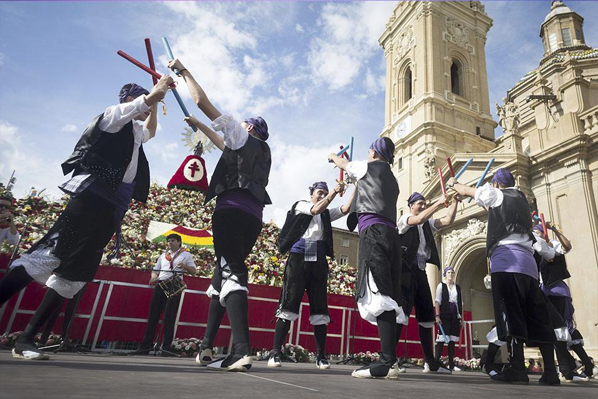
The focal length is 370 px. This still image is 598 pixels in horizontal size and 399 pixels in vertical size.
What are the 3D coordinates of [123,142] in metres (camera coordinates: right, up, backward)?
(-1.39, 0.45, -2.89)

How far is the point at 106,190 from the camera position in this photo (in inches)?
110

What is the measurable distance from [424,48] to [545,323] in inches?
1078

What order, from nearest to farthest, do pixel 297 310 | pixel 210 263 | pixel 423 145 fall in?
1. pixel 297 310
2. pixel 210 263
3. pixel 423 145

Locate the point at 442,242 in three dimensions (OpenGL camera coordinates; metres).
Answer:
(7.03, -2.12, -17.94)

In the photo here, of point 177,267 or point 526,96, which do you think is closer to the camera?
point 177,267

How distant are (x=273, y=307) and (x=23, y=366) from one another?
5.67m

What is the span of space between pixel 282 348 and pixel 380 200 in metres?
4.24

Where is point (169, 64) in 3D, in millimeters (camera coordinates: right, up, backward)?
(-1037, 1082, -2938)

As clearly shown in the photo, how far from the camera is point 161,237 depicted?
36.7 ft

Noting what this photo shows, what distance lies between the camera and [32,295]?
223 inches

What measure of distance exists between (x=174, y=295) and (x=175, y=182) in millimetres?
9657

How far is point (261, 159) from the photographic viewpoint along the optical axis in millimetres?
3168

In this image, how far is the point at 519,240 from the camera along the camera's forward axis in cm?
365

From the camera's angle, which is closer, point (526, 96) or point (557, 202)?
point (557, 202)

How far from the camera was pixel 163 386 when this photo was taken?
1.50m

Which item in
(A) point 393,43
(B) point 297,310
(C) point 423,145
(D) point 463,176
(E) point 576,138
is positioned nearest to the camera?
(B) point 297,310

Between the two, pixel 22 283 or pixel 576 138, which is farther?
pixel 576 138

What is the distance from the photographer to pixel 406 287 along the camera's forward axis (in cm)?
473

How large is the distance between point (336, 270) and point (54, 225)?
37.1 feet

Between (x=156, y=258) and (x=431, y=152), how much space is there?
60.6ft

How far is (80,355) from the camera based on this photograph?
377 centimetres

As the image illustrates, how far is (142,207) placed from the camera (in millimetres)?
13352
